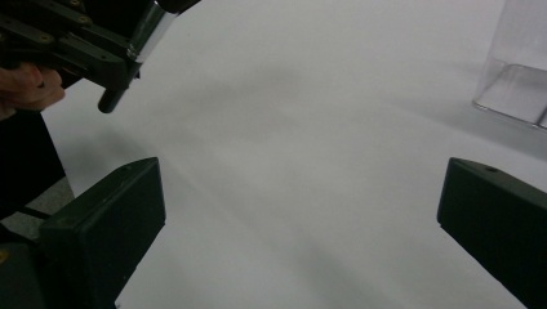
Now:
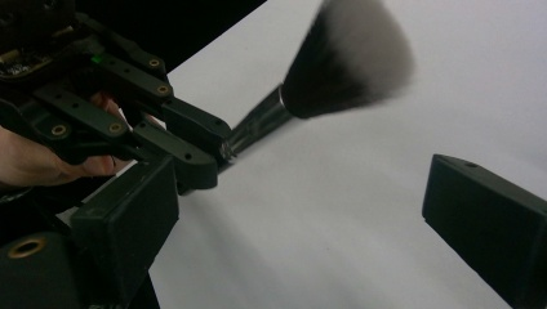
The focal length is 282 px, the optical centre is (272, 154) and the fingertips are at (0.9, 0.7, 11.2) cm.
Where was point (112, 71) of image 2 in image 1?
[39, 4]
